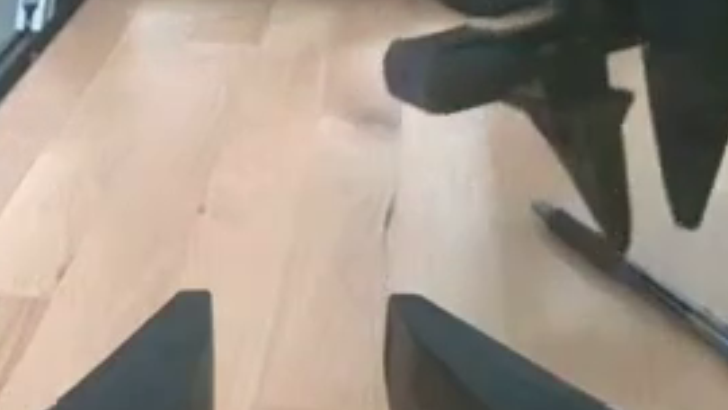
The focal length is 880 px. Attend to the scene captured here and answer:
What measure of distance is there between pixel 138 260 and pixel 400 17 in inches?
12.15

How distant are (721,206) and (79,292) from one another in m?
0.301

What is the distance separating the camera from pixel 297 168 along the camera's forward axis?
451mm

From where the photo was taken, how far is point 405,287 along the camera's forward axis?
1.243ft

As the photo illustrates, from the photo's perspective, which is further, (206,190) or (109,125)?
(109,125)

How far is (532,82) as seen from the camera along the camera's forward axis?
31.9cm

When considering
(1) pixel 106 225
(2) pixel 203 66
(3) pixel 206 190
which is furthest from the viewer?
(2) pixel 203 66

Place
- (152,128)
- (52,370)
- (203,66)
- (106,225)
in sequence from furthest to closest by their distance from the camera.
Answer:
1. (203,66)
2. (152,128)
3. (106,225)
4. (52,370)

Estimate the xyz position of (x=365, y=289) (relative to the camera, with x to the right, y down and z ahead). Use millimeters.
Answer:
(-1, 36, 375)

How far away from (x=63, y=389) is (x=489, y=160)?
9.82 inches

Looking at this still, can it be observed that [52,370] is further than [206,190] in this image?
No

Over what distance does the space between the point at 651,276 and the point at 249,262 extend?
0.170 meters

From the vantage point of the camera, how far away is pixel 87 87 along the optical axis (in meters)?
0.515

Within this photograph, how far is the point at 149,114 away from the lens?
48.9 centimetres

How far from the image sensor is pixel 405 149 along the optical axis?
471 millimetres

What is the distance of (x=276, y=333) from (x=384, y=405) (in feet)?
0.177

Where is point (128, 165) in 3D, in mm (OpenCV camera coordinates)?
(-124, -20, 445)

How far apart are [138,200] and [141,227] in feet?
0.077

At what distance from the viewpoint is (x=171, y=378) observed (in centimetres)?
7.6

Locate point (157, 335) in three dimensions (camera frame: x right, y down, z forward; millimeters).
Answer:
(-20, 13, 84)

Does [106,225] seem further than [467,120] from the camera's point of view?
No

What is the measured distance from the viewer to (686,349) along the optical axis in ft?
1.182

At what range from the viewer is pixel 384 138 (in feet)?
1.577
